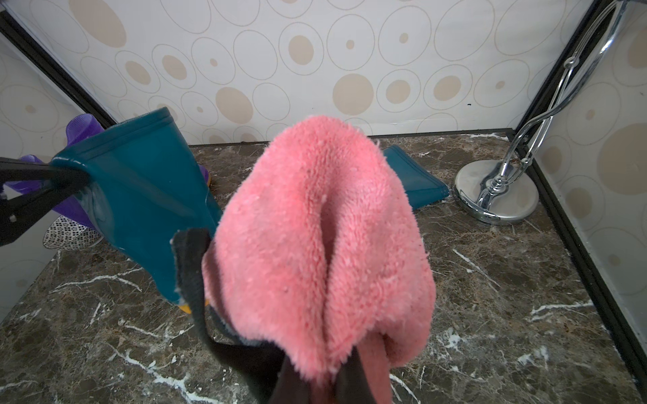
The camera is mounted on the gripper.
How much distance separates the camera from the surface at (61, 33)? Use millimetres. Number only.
540

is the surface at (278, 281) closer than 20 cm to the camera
yes

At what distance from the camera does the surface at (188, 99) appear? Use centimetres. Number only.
64.7

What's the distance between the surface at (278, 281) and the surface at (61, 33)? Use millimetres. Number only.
864

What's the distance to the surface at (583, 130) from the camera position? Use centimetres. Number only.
44.1

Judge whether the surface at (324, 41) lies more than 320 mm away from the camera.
yes

